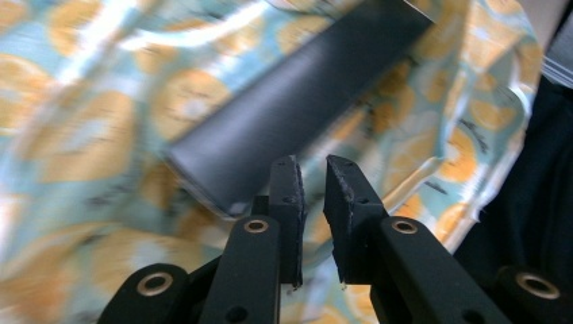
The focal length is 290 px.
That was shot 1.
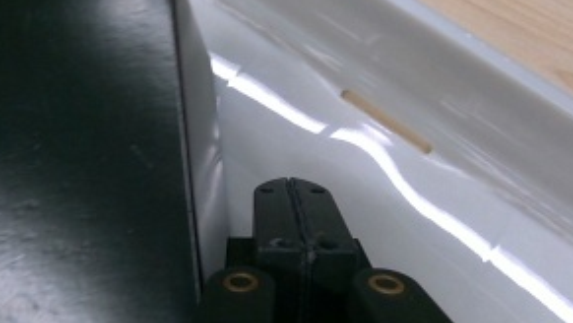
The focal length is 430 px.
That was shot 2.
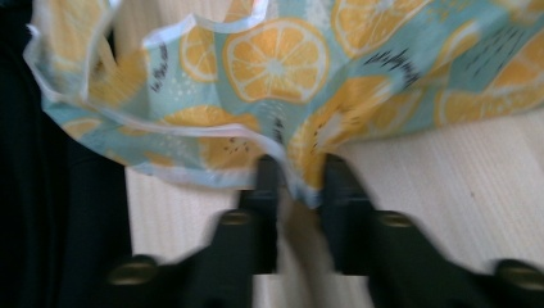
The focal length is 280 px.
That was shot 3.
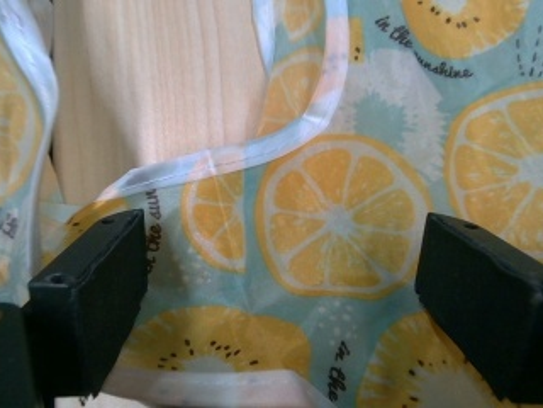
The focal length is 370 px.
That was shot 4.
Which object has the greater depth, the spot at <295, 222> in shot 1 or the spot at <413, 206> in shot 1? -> spot at <413, 206> in shot 1
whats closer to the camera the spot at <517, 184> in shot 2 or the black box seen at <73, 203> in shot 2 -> black box seen at <73, 203> in shot 2
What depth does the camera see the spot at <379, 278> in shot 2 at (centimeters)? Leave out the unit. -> 7.3
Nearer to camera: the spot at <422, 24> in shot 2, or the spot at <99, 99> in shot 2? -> spot at <99, 99> in shot 2
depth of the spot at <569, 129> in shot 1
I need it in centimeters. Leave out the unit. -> 30.3
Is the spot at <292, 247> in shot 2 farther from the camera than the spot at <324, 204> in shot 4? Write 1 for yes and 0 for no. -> 0
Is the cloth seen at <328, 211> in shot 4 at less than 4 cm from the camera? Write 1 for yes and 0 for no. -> 0
